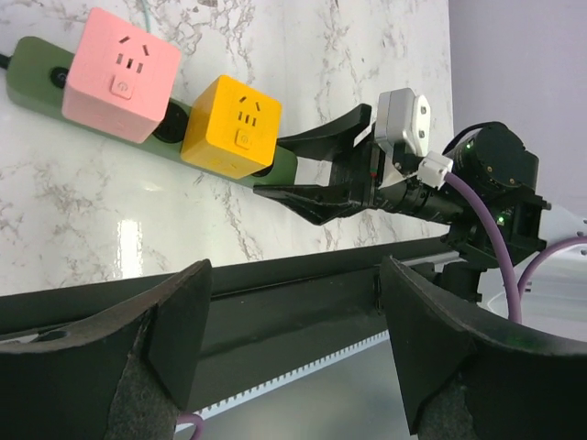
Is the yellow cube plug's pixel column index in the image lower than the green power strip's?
no
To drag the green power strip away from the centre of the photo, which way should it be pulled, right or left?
left
